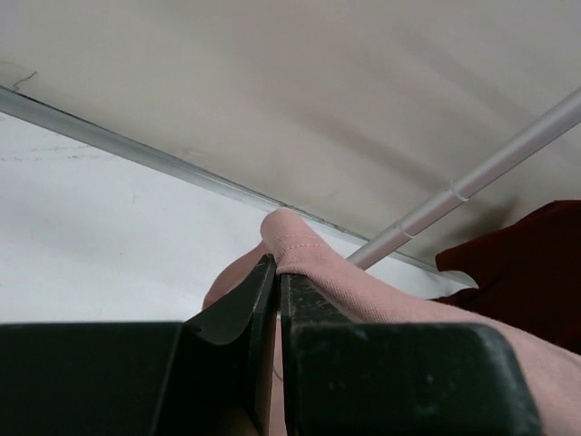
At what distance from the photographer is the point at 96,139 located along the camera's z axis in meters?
0.54

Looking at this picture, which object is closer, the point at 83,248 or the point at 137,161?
the point at 83,248

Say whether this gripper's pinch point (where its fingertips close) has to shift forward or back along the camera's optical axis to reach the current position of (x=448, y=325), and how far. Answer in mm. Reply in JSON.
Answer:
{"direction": "back", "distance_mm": 116}

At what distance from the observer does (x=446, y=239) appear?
758 millimetres

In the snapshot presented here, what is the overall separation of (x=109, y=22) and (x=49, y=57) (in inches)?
4.28

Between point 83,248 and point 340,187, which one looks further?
point 340,187

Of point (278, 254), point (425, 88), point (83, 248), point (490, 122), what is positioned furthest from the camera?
point (490, 122)

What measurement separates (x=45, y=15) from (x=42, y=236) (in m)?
0.27

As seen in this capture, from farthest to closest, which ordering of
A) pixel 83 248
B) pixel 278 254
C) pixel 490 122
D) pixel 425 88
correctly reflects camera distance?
pixel 490 122, pixel 425 88, pixel 83 248, pixel 278 254

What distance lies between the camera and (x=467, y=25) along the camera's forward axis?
0.42 meters

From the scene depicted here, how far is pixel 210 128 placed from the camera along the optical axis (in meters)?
0.55

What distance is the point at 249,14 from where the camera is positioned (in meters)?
0.42

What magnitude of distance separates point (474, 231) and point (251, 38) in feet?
1.89

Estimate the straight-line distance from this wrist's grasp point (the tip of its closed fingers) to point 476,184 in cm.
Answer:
22.0

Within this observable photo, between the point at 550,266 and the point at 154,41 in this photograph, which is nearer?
the point at 154,41

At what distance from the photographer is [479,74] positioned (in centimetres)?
47.3

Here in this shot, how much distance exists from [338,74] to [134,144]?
335 mm

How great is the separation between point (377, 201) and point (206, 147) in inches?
12.73

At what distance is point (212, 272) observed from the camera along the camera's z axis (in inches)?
20.02

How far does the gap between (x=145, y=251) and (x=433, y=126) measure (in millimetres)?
456

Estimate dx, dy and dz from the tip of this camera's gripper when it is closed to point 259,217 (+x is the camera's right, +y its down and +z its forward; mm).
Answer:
(-52, -26, 461)

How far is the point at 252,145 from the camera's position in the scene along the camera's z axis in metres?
0.57

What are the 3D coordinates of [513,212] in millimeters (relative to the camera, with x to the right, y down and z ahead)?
(432, -22, 690)

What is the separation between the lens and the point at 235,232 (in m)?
0.57

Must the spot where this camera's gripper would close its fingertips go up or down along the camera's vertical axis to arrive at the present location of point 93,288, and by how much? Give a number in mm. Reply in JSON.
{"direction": "down", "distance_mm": 61}

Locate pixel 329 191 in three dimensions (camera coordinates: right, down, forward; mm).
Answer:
(67, -58, 648)

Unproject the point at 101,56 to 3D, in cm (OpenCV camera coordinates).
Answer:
(-25.3, -21.9, 46.3)
